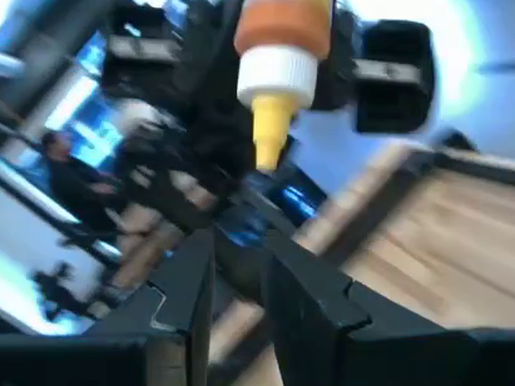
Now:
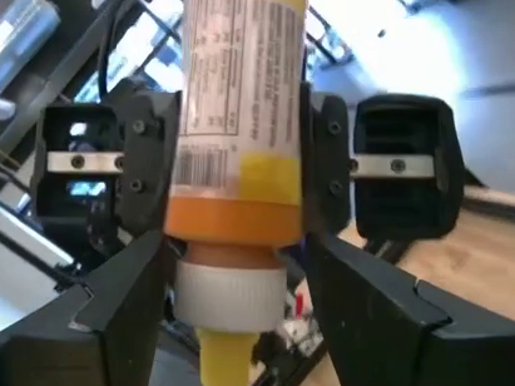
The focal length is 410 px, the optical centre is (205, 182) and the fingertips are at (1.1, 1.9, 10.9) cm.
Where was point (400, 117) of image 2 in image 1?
[395, 38]
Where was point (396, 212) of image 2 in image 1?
[385, 118]
